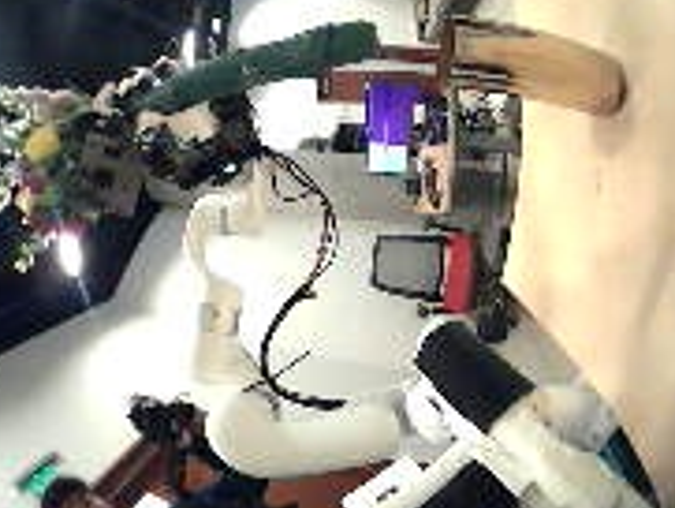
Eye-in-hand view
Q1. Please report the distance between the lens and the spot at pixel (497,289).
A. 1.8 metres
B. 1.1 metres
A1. A.

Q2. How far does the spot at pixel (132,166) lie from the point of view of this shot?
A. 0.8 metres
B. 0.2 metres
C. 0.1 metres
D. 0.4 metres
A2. B.

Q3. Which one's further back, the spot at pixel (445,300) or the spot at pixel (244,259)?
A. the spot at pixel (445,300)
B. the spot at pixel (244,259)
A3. B.

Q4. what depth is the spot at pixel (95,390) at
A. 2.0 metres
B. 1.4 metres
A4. B.

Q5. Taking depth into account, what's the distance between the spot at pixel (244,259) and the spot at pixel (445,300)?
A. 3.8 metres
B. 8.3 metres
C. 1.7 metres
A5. C.

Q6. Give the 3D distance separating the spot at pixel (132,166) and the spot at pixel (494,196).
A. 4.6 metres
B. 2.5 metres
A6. B.

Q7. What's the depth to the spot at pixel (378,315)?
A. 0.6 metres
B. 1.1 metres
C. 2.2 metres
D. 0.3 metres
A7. C.

